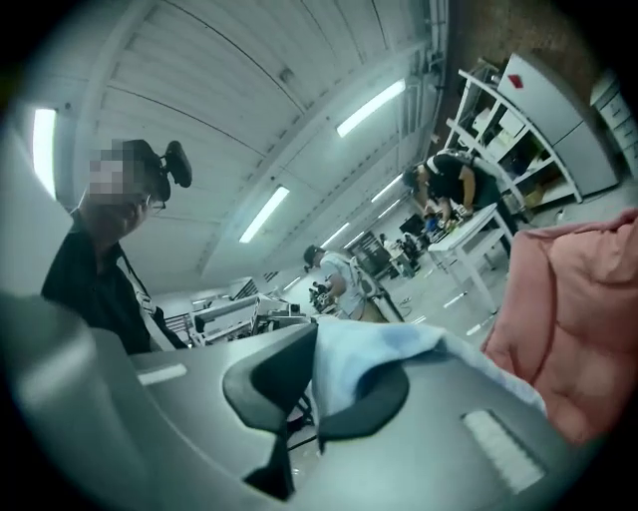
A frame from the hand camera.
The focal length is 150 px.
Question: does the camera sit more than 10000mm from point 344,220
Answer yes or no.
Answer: no

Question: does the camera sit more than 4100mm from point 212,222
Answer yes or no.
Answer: no

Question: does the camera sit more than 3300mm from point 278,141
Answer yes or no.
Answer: no

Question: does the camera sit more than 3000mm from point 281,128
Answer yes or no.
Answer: no

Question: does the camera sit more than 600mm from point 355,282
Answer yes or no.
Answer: yes

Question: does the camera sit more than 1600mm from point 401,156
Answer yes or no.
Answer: yes

